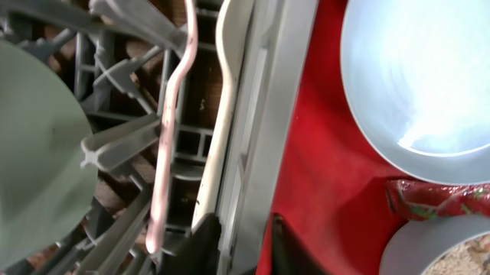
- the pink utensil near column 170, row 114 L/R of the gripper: Left.
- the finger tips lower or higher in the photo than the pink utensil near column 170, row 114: Lower.
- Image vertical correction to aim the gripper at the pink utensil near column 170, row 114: Up.
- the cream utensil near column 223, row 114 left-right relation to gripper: Left.
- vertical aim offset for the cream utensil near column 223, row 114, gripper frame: Up by 2.3cm.
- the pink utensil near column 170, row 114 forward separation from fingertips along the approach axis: 5.6cm.
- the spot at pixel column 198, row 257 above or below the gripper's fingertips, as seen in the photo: Below.
